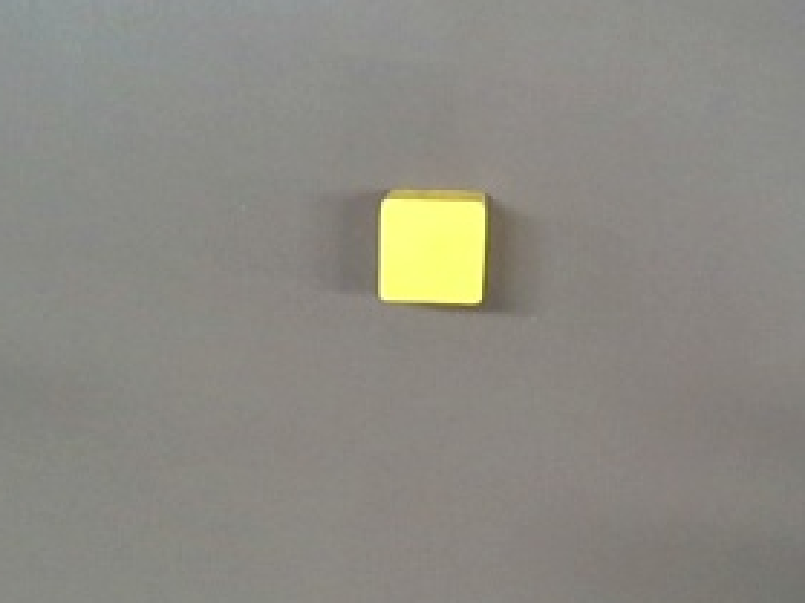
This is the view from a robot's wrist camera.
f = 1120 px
The yellow block is roughly 5.1 cm across.
From the lens, the yellow block is about 52.8 cm away.
